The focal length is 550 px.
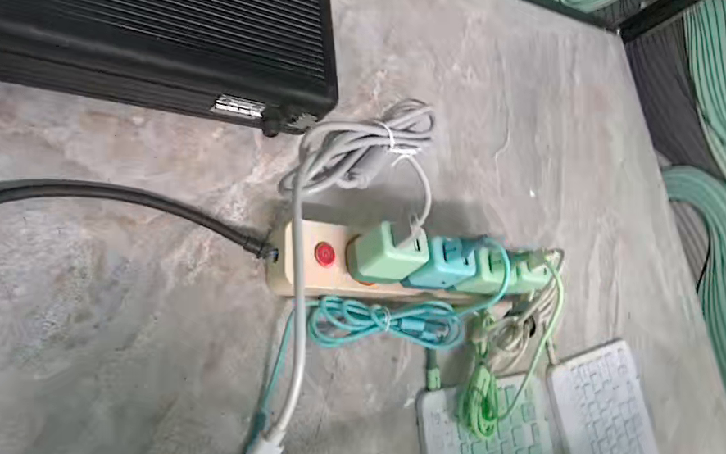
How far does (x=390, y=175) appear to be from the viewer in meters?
0.495

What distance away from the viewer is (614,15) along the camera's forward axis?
2.809 feet

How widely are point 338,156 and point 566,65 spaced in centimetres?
44.6

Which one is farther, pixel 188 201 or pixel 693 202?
pixel 693 202

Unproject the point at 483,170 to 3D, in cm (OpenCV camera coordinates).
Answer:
(12.8, -5.6, 56.9)

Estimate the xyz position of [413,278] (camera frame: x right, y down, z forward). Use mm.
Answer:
(38, 35, 409)

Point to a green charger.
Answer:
[385,248]

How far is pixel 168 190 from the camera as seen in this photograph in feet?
1.253

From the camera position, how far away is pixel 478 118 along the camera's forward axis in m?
0.585

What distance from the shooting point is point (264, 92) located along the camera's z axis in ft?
1.227

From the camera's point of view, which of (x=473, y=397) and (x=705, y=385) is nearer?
(x=473, y=397)

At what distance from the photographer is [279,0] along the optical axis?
39.1cm

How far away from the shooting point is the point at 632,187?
2.417 feet

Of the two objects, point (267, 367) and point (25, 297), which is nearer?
point (25, 297)

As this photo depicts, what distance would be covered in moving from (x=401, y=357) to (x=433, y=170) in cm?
17.0

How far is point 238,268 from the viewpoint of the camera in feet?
1.298

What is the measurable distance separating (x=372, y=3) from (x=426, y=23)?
0.233 feet

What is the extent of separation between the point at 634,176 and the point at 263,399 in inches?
23.74
